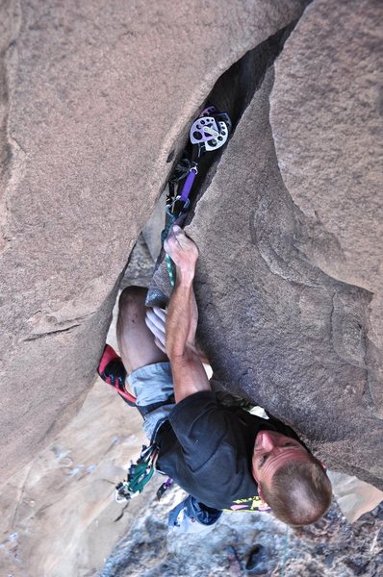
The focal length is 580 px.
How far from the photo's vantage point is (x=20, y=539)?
248 centimetres

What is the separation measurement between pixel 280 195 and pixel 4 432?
3.67 ft

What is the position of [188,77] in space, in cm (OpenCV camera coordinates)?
(-1, -42, 115)

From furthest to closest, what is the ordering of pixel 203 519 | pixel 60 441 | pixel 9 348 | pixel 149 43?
pixel 60 441 > pixel 203 519 > pixel 9 348 > pixel 149 43

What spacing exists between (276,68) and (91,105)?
0.35 m

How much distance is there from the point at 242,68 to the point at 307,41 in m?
0.40

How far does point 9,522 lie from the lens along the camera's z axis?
2.43 m

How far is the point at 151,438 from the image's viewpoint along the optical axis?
69.9 inches

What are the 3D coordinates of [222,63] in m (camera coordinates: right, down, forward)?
(0.06, -0.45, 1.15)

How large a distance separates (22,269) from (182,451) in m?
0.67

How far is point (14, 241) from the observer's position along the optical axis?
1.21 m

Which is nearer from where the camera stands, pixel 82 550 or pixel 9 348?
pixel 9 348

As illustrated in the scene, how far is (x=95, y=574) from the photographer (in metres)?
2.70

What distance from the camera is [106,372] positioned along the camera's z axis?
77.5 inches

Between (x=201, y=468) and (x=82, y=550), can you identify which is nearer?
(x=201, y=468)

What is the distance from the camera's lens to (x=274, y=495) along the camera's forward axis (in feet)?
4.60

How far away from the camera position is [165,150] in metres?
1.30

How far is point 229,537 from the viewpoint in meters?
2.79

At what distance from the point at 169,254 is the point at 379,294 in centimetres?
58

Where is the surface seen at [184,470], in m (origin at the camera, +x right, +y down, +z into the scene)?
(-0.02, 0.50, 1.58)

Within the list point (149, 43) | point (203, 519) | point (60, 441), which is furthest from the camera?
point (60, 441)

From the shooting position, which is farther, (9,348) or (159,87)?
(9,348)

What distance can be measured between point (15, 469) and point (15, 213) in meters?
1.29
